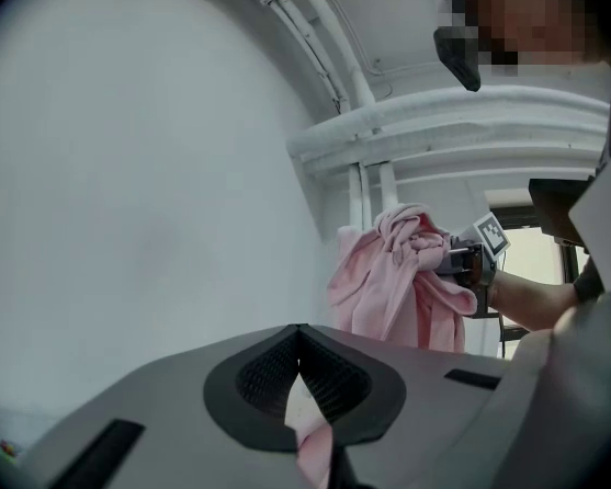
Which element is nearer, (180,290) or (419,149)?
(180,290)

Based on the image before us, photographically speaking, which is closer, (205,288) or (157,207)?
(157,207)

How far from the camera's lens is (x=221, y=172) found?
0.557m

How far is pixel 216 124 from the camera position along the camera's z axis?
0.526 m

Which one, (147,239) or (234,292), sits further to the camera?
(234,292)

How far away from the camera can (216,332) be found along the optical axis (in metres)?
0.503

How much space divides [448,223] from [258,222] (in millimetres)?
1107

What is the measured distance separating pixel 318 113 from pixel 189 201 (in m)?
1.665

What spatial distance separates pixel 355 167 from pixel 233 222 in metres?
0.869

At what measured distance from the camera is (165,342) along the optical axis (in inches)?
13.70

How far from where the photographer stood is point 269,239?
0.777 m

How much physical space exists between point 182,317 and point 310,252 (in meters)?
0.833

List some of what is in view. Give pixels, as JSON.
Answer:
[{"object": "raised pink laundry", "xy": [395, 279]}]

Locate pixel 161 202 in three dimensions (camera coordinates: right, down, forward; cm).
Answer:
(-41.5, -12.4, 37.7)

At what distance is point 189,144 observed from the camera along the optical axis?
0.440m

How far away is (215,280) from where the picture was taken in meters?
0.525

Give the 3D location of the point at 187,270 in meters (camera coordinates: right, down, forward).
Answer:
(-0.364, 0.080, 0.440)

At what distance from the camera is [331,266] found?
119.6 cm
